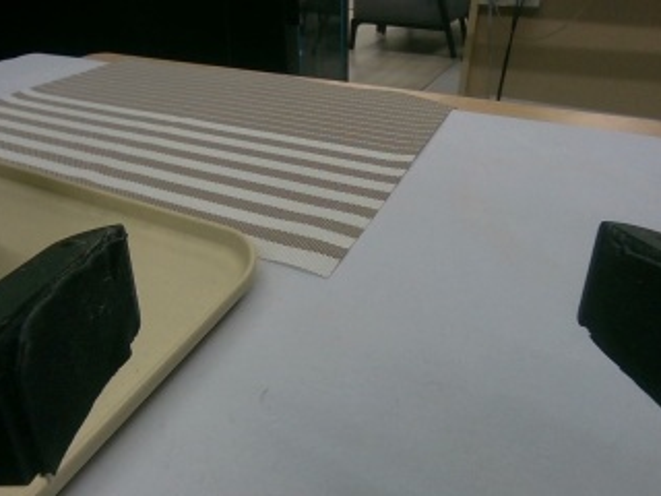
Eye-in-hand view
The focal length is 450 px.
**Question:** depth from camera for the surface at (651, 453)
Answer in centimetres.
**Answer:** Somewhere near 15.3cm.

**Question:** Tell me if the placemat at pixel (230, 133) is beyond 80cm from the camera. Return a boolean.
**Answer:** false

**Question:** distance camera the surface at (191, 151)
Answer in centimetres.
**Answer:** Roughly 35.7cm from the viewpoint.

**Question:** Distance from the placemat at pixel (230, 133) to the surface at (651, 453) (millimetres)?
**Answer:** I get 348mm.

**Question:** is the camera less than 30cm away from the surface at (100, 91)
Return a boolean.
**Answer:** false

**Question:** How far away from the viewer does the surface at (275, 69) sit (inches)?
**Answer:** Looks like 63.1in.

